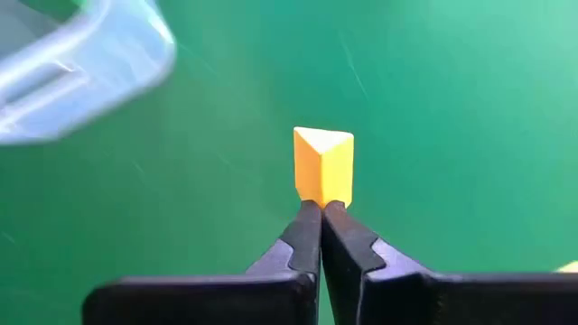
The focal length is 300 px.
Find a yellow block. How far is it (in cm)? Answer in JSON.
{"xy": [323, 147], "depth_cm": 10.7}
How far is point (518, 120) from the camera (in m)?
0.188
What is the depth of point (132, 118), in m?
0.194
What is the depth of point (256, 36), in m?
0.193
